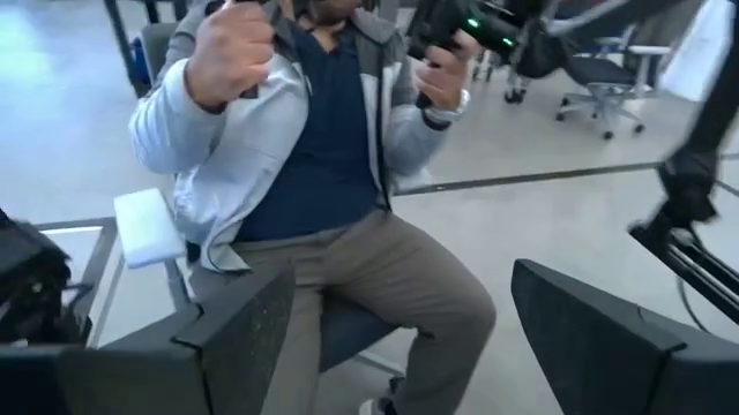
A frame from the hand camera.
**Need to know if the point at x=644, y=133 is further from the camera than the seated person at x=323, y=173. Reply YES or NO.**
YES

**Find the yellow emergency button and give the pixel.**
I can't answer that: there isn't a yellow emergency button in the photo.

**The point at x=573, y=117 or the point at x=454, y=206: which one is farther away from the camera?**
the point at x=573, y=117

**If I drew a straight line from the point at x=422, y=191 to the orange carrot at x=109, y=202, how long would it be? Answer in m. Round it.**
I don't see any orange carrot in this image.

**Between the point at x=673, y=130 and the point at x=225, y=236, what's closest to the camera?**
the point at x=225, y=236

